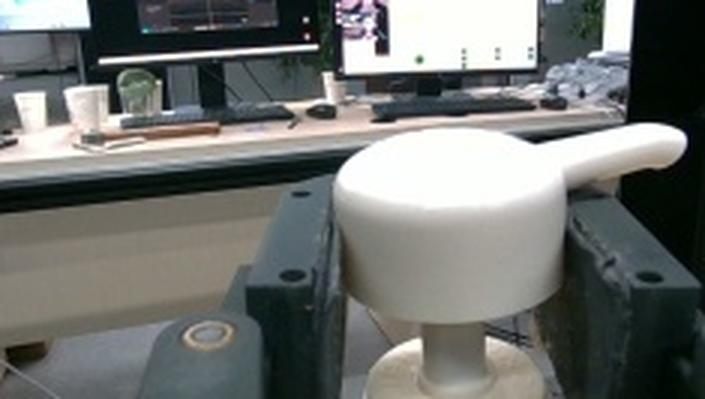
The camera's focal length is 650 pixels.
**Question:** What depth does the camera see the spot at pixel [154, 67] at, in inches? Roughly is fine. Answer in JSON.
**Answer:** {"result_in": 68}

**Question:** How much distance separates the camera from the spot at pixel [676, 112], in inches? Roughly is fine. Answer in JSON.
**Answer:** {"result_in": 49}

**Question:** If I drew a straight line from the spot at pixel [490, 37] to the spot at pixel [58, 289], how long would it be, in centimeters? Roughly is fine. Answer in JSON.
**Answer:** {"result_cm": 126}

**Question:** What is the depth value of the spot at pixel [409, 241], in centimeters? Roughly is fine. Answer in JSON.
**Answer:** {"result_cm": 8}

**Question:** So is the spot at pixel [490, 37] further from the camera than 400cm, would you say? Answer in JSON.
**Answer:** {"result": false}

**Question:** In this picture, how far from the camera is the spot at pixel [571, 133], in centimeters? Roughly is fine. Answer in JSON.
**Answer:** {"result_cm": 117}

